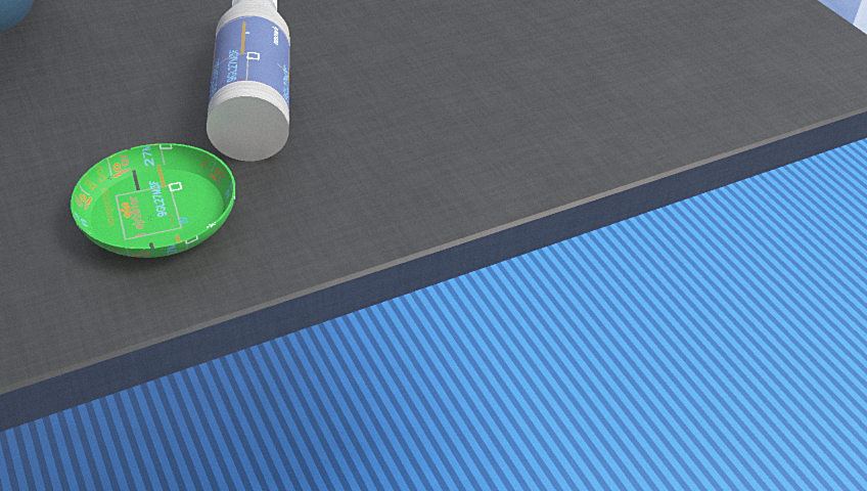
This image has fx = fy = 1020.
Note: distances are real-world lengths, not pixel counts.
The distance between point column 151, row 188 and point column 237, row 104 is 6.9 cm.
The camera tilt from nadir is 46°.
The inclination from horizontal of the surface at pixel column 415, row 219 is 0°.
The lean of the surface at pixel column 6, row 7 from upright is 16°.
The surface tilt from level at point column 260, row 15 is 17°.
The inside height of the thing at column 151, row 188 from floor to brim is 1.3 cm.
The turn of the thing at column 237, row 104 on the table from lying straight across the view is 84°.
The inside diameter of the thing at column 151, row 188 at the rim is 8.6 cm.
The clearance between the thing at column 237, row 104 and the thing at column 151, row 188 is 1.0 cm.
